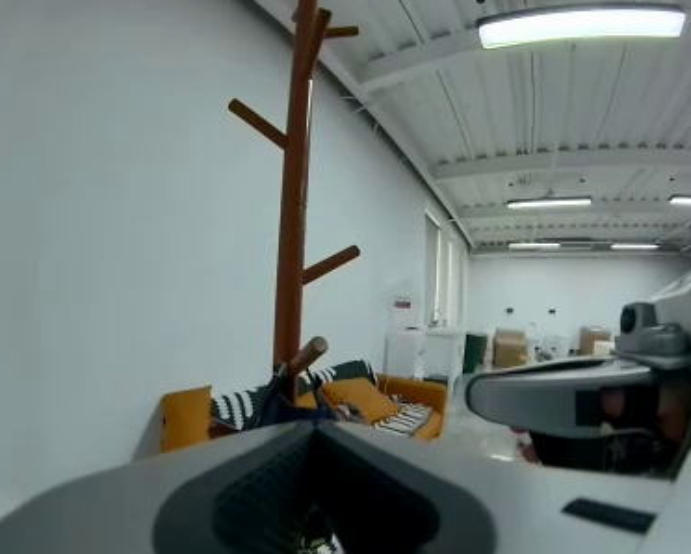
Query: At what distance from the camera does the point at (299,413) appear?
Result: Approximately 24.7cm
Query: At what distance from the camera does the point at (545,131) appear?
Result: Approximately 216.8cm
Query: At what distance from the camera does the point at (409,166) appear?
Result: Approximately 281.5cm
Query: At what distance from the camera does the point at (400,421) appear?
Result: Approximately 146.6cm
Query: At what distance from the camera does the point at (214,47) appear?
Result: Approximately 100.2cm
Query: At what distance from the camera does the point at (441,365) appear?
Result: Approximately 282.1cm
